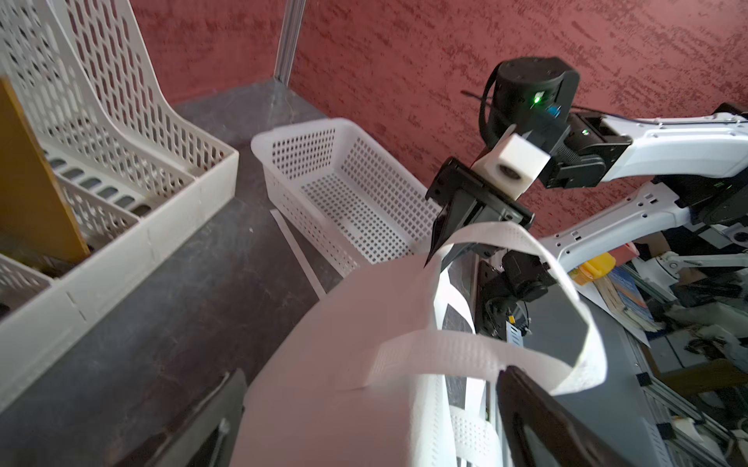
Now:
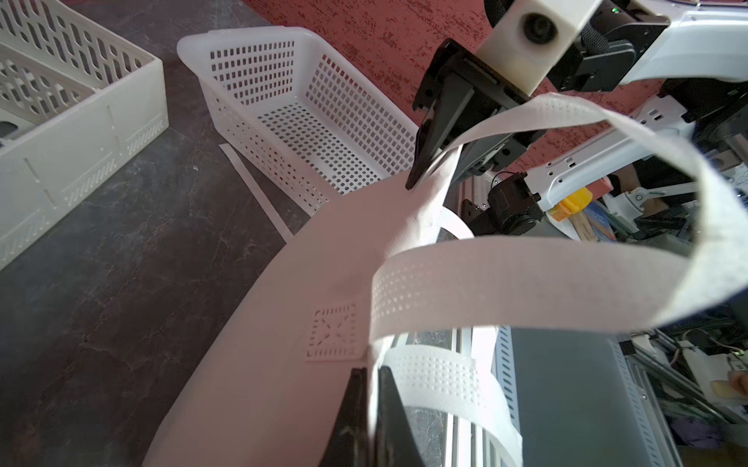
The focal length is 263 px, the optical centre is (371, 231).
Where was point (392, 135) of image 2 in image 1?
[412, 203]
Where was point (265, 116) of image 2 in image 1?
[307, 186]
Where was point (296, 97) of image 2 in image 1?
[333, 169]
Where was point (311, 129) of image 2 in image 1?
[344, 196]
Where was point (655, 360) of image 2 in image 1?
[702, 450]
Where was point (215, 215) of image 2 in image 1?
[262, 269]
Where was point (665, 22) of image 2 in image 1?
[627, 142]
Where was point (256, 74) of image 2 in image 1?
[304, 155]
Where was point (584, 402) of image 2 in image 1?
out of view
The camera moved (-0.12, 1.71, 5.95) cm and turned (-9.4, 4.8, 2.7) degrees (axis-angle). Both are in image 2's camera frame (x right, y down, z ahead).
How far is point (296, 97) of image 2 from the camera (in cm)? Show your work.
Same point in image 1: (333, 169)
Lens distortion: small, but non-square pixels can throw off triangulation
Depth by eye ≈ 50.9 cm
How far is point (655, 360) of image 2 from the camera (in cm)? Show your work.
Same point in image 1: (702, 450)
Lens distortion: small, but non-square pixels can throw off triangulation
Depth by eye ≈ 64.7 cm
